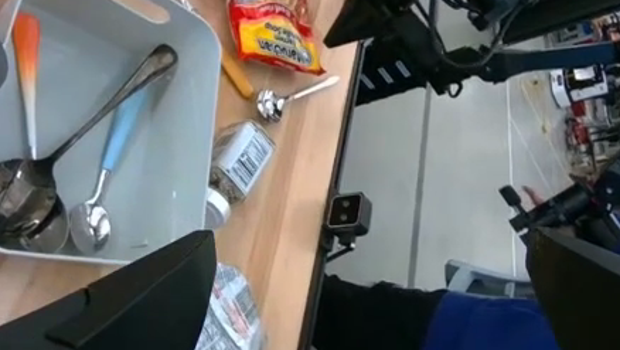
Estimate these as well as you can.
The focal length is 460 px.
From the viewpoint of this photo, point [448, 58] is 86.9 cm away.
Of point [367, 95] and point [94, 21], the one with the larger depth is point [367, 95].
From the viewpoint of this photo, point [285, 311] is 48.9 cm away.
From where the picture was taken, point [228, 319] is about 36.5 cm away.
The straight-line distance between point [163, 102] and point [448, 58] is 63.4 cm.
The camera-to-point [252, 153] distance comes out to 43.3 cm.
